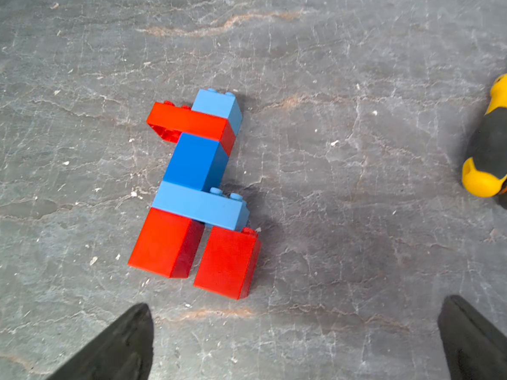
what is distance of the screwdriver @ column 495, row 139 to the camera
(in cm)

22.3

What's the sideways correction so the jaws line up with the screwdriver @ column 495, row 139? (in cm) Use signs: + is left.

-15.5

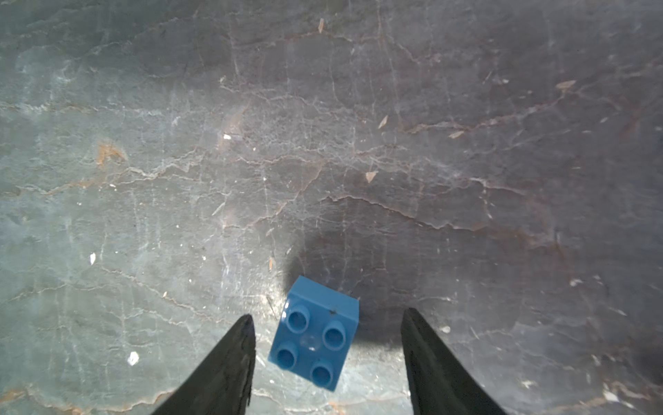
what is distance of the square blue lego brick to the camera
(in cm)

9.3

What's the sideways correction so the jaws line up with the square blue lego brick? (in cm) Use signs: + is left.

+0.5

